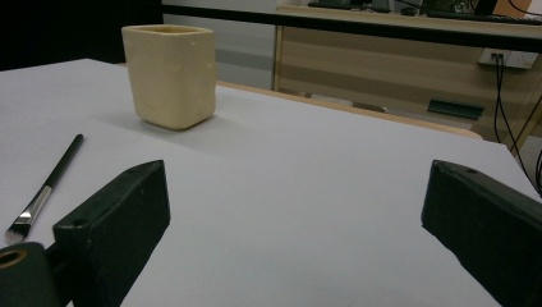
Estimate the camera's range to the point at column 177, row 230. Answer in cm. around 19.4 cm
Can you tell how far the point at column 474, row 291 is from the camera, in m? around 0.167 m
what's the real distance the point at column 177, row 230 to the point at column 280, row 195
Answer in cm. around 8.9 cm
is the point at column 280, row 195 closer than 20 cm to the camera no
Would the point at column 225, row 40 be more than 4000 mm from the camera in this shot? no
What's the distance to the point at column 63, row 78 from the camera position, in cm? around 49.7 cm
